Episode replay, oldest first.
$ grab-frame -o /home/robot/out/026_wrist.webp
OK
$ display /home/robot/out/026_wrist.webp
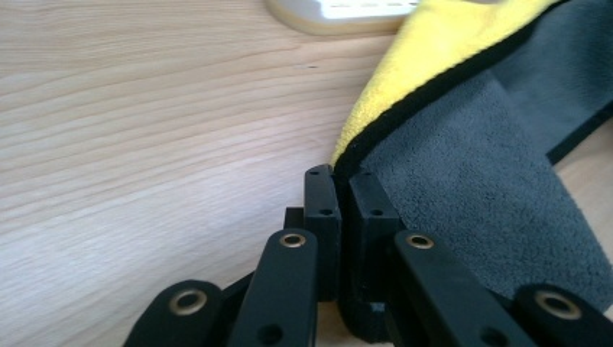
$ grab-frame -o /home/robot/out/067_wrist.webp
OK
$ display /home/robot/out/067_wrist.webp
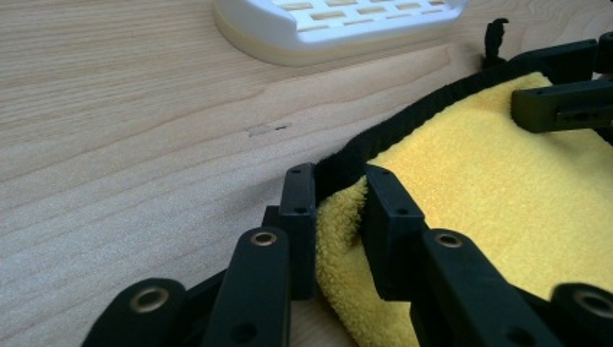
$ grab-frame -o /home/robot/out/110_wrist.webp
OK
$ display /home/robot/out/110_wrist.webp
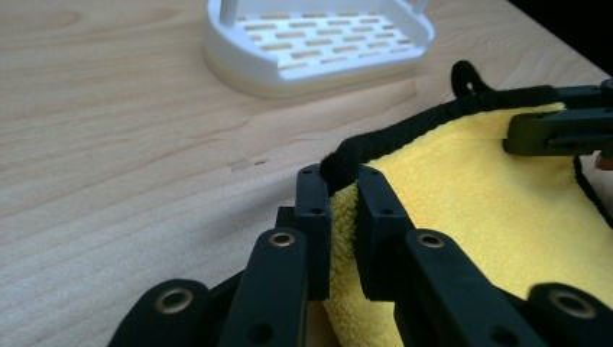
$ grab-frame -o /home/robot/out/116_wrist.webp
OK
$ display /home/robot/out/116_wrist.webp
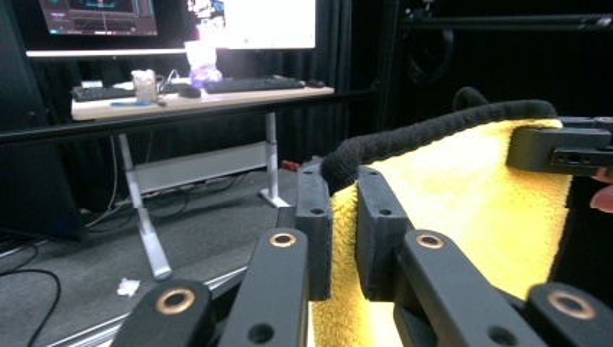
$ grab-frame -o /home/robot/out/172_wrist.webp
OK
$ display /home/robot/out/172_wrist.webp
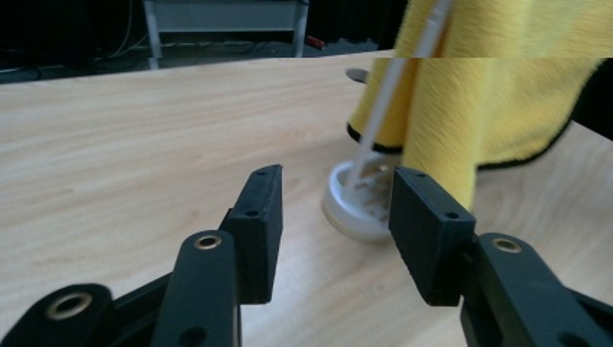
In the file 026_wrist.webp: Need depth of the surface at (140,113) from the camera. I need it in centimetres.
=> 14.7 cm
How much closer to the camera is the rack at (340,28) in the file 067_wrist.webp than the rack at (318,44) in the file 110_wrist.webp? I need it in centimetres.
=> 3.8 cm
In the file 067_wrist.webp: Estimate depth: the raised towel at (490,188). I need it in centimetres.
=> 12.5 cm
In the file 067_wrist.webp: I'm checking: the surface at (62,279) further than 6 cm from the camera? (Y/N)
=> Y
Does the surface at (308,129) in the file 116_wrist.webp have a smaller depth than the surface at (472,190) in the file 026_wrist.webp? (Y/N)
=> N
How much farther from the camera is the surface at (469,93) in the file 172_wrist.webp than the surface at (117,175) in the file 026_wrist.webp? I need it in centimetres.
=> 5.1 cm
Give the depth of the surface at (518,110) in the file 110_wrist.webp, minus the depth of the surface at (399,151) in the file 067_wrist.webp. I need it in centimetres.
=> 3.1 cm
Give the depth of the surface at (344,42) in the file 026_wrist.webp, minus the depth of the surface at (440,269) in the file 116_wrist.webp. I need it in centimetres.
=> 17.4 cm
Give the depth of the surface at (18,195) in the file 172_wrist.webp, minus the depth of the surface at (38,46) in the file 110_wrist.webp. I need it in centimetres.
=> 7.9 cm
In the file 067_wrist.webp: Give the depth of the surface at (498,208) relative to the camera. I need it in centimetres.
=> 11.9 cm
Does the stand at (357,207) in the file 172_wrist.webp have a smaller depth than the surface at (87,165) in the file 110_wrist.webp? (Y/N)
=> N
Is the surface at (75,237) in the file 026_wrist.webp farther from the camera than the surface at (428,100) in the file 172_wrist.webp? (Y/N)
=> N
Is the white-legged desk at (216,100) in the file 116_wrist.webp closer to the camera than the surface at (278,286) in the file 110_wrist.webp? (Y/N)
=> N
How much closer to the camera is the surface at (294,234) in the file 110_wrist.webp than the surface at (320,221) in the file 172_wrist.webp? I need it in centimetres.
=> 17.9 cm
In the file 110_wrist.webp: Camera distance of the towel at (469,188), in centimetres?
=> 15.0 cm
